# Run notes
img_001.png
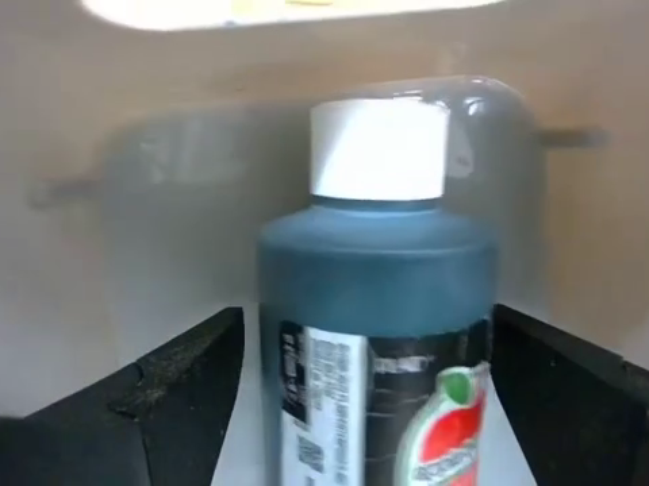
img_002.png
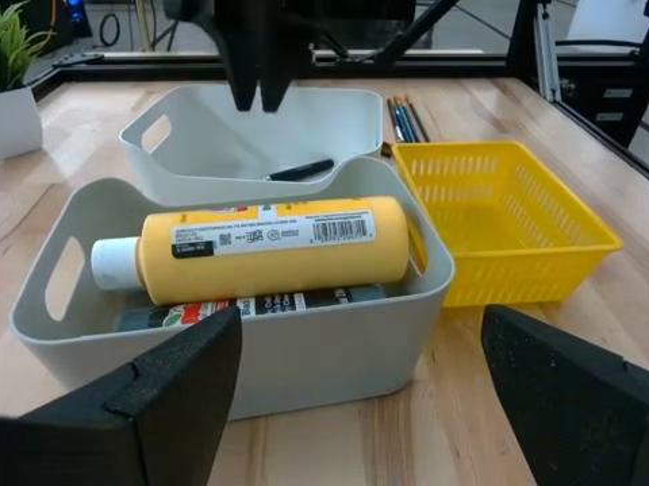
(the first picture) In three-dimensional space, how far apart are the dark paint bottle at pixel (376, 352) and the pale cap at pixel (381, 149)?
Around 0.036 m.

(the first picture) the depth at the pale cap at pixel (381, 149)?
Around 0.080 m.

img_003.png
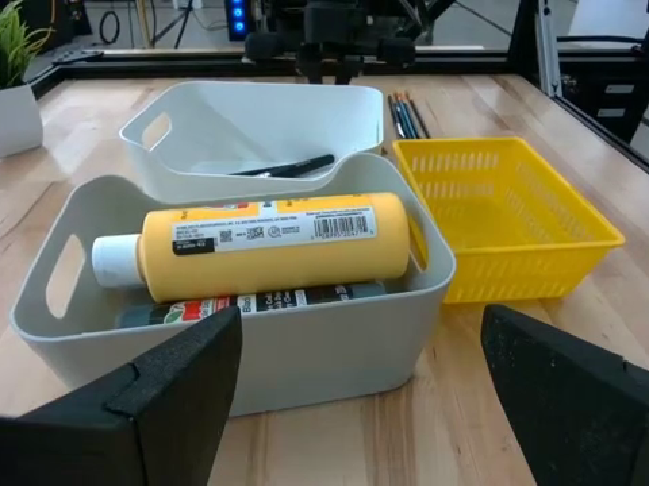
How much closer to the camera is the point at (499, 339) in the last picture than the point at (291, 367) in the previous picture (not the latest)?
0.108 m.

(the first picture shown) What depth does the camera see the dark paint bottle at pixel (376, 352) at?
Around 0.076 m.

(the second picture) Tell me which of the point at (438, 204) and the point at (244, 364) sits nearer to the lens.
The point at (244, 364).

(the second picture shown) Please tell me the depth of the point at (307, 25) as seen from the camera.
Around 0.320 m.

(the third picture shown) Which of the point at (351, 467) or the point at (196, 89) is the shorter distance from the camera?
The point at (351, 467).

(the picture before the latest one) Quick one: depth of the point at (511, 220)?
Around 0.372 m.

